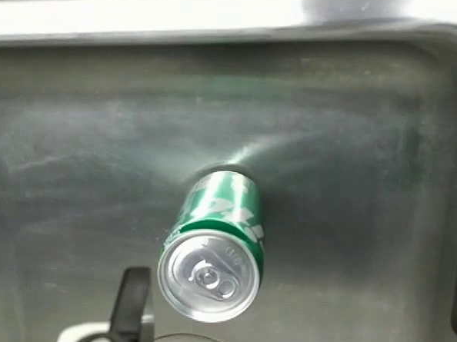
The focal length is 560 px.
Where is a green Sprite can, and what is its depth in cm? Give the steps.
Pixel: (211, 261)
Edges: (168, 236), (263, 255)
Span in pixels = sqrt((263 - 168)**2 + (255 - 236)**2) = 97 px
Actual span ~ 5.0 cm
Depth = focal length * actual span / span in pixels = 560 * 5.0 / 97 = 28.9 cm
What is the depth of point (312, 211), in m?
0.375
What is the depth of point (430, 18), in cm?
23.1
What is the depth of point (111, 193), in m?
0.388
